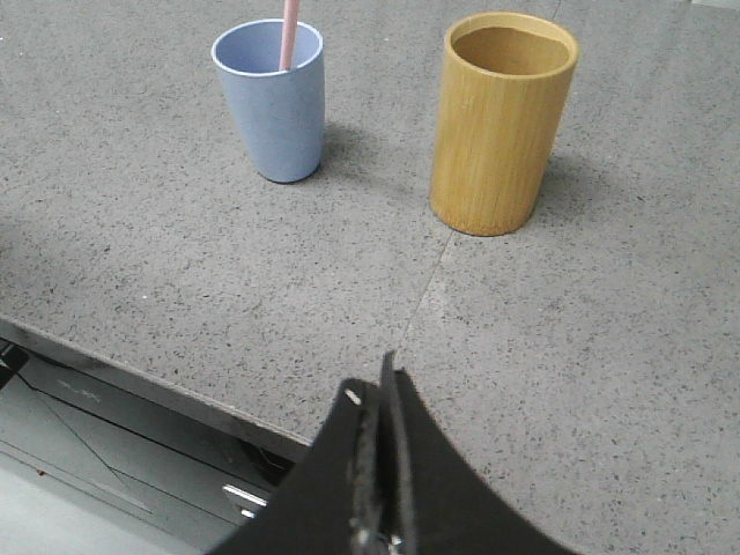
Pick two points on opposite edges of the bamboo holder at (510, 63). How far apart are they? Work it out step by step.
True size ≈ 7.7 cm
Edges: (440, 107), (553, 140)
Size in pixels = √((553 − 440)² + (140 − 107)²) = 118 px
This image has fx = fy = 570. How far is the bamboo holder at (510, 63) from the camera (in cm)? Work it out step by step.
Depth = focal length × true size ÷ size in pixels = 570 × 7.7 ÷ 118 = 37.2 cm
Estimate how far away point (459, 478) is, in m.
0.076
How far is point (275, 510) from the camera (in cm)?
7.0
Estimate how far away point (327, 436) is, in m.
0.089
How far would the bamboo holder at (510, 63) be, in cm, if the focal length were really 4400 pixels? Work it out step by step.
Depth = focal length × true size ÷ size in pixels = 4400 × 7.7 ÷ 118 = 287.1 cm
